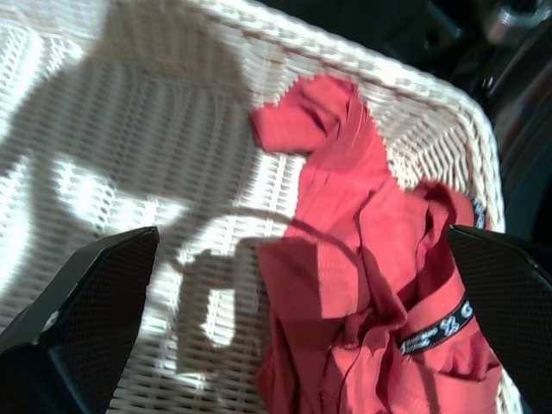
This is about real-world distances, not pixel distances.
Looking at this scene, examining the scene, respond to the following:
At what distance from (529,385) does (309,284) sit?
14.1 centimetres

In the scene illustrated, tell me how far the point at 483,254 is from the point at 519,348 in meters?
0.022

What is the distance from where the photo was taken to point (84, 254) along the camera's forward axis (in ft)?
0.259

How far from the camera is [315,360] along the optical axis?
19.5 centimetres

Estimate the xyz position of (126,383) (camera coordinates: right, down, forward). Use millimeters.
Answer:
(-84, 101, 190)

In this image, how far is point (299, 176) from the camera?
0.240 meters

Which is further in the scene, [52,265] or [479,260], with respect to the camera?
[52,265]

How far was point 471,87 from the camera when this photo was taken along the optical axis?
0.217 m

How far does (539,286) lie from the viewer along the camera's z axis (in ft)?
0.227

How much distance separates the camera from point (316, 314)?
20.5 centimetres

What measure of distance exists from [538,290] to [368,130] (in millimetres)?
172

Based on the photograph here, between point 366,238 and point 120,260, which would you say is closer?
point 120,260

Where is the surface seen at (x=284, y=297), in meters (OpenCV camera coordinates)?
(0.006, 0.056, 0.206)

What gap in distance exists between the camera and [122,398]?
18.8 centimetres

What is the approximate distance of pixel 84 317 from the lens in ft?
0.223

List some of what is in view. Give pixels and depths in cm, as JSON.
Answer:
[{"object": "orange-red garment", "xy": [362, 251], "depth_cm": 22.2}]

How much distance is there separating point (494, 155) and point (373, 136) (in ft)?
0.260

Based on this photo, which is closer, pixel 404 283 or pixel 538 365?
pixel 538 365
